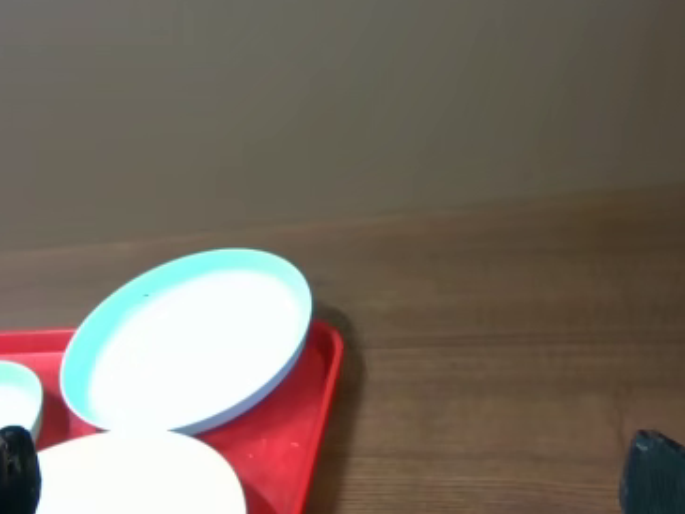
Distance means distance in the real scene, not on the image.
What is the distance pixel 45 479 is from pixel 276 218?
0.36 m

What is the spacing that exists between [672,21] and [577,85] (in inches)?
3.51

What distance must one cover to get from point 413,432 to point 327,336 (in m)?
0.10

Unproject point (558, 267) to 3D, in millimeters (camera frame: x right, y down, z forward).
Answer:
(171, 8, 485)

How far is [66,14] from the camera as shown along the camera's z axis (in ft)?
1.89

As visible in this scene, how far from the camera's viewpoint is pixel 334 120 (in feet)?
1.95

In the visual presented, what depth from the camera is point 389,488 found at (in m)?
0.32

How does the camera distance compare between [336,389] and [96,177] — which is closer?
[336,389]

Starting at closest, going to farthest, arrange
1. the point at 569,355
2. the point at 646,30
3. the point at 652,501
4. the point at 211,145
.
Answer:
the point at 652,501 → the point at 569,355 → the point at 646,30 → the point at 211,145

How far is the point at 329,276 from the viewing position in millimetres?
537

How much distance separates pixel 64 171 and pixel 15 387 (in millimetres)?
301

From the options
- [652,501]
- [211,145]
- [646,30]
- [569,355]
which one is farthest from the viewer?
[211,145]

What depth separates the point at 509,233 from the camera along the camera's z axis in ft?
1.81

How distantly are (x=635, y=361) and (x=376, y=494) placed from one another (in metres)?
0.18

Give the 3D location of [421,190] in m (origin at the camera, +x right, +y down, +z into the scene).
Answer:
(0.080, -0.068, 0.618)

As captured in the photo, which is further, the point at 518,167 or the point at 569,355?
the point at 518,167

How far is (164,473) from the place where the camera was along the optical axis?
340mm

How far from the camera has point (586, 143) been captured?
1.873 ft

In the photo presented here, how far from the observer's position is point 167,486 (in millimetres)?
336

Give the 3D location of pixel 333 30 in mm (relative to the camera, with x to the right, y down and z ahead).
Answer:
(-9, -208, 551)

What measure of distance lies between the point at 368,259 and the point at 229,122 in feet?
0.67

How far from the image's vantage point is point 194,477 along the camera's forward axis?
0.33 meters

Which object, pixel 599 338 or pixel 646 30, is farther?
pixel 646 30
